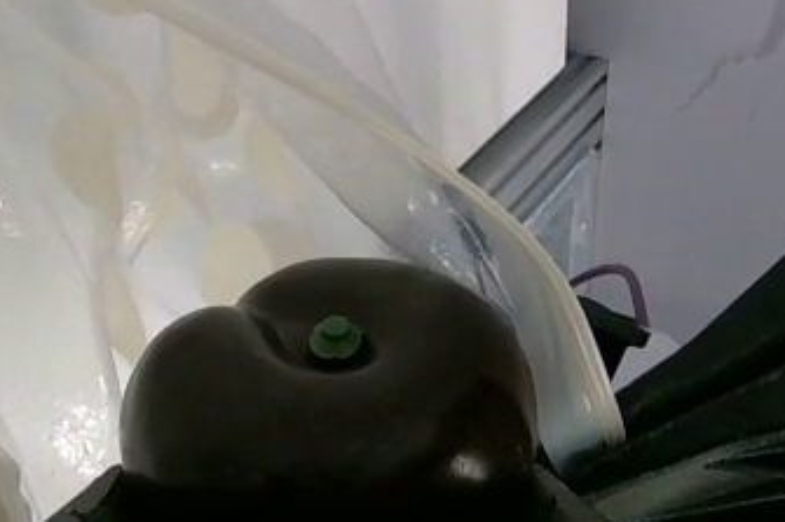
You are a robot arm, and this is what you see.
The distance from the camera to the zip-top bag near column 55, row 155 is 335 mm.
Aligning the TCP with the zip-top bag near column 55, row 155 requires a shift to the left.
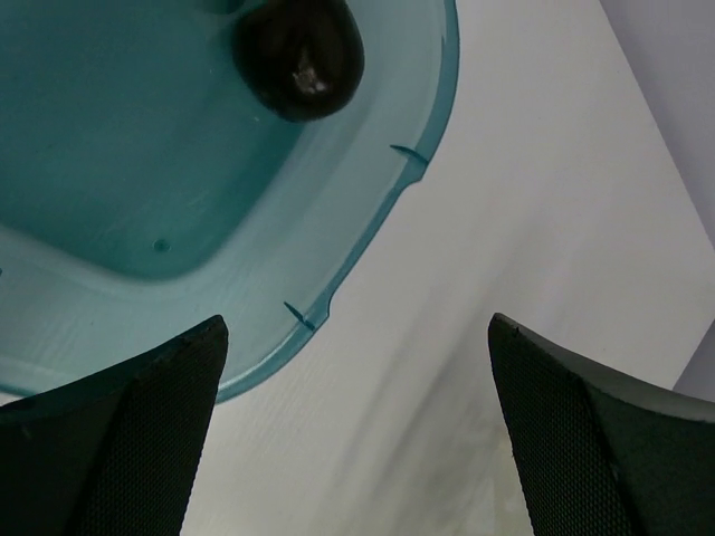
The distance from the camera to the tray near column 102, row 180 is 224 mm.
Aligning the TCP with the tray near column 102, row 180 requires a shift to the left.
